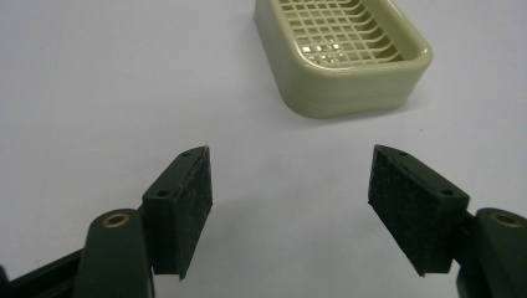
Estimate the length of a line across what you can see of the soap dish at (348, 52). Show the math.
Real size: about 9.5 cm
Edges: (269, 58), (431, 58)
Size in pixels = 431 - 269 = 162 px
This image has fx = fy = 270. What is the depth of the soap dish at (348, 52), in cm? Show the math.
Depth = focal length * real size / size in pixels = 270 * 9.5 / 162 = 15.8 cm
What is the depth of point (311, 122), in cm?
16.1
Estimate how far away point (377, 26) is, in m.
0.18
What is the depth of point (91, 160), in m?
0.14
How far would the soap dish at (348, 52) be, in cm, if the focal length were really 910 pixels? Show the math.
Depth = focal length * real size / size in pixels = 910 * 9.5 / 162 = 53.4 cm
